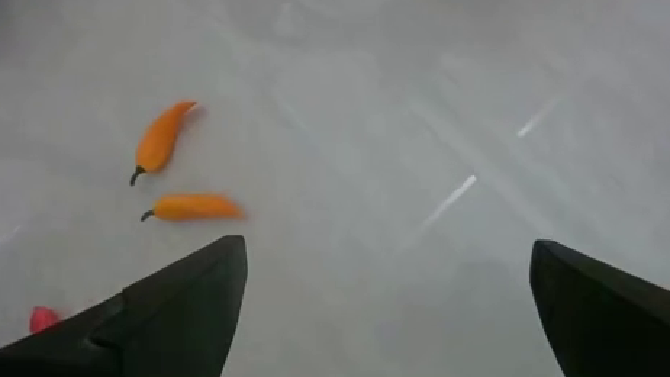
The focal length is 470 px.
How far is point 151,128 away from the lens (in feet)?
0.985

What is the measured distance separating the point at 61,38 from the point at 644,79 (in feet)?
1.273

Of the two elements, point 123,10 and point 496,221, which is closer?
point 496,221

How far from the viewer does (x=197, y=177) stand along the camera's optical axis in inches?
11.66

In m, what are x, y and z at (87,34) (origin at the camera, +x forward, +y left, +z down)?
(0.348, 0.182, -0.114)

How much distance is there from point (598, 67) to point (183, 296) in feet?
0.804

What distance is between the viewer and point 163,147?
0.979 ft

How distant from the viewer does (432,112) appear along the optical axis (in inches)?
10.27

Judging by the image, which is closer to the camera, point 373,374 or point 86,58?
point 373,374

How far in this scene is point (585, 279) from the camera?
0.085 m

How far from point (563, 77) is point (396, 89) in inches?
3.53

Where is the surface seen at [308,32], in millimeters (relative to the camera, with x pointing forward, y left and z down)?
(294, 17, -98)

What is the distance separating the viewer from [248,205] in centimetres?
28.2

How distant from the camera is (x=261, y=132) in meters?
0.289

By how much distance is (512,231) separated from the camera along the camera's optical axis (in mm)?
237

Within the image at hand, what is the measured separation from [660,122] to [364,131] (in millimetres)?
152

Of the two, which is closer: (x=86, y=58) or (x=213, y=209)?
(x=213, y=209)

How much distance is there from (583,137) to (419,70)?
95mm

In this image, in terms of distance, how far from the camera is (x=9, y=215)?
13.14 inches

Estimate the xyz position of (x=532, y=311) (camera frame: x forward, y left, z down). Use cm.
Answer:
(22.8, -9.7, 6.0)

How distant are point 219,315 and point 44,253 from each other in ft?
0.939
